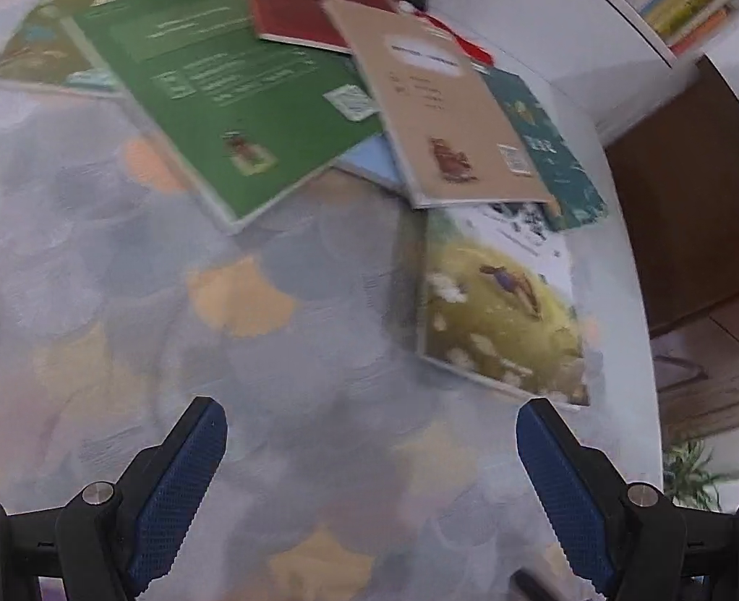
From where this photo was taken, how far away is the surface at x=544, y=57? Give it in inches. 21.4
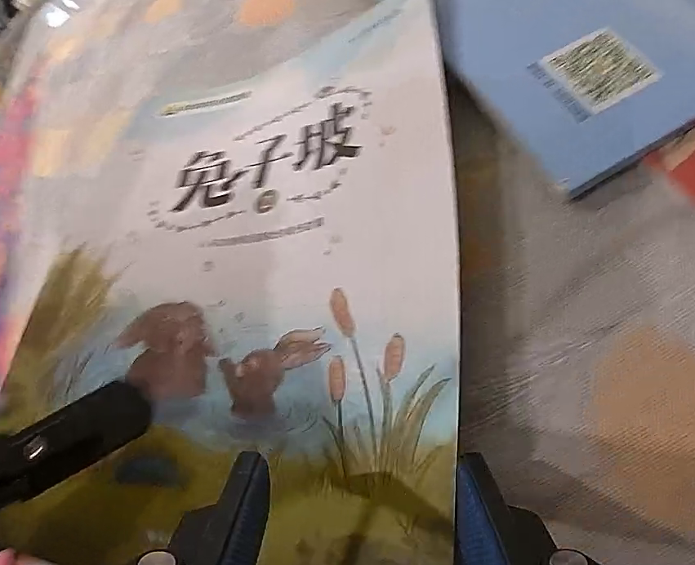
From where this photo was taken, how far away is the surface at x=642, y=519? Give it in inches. 3.7
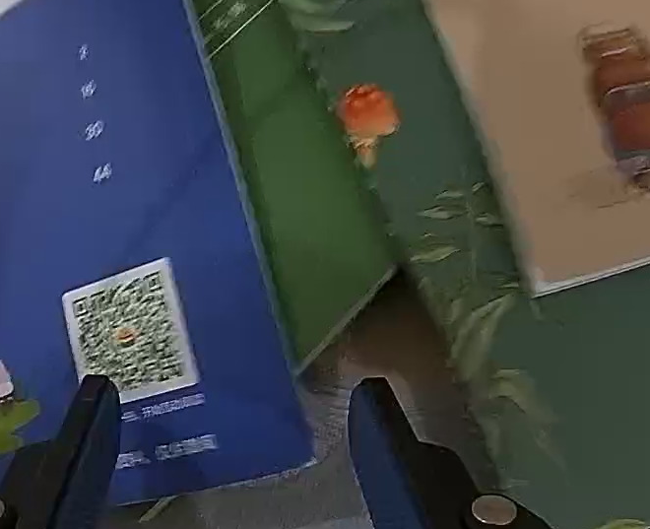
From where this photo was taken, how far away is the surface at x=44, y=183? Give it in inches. 5.6
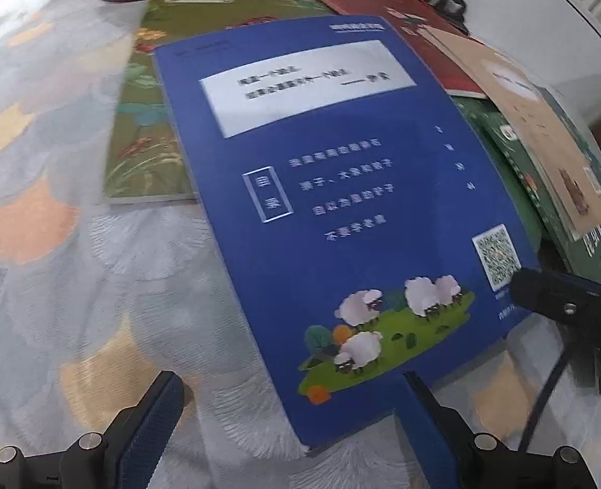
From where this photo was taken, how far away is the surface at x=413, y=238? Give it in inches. 5.3
